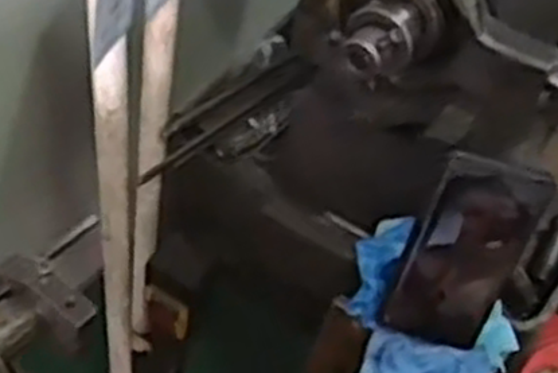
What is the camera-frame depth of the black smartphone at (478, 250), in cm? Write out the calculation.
Edges: (509, 163), (419, 339)
Actual size across the line of sight ≈ 13.8 cm
Size in pixels = √((509 − 419)² + (339 − 163)²) = 198 px
Focal length ≈ 1020 px
Distance from the camera = focal length × actual size / size in pixels = 1020 × 13.8 / 198 = 71.1 cm
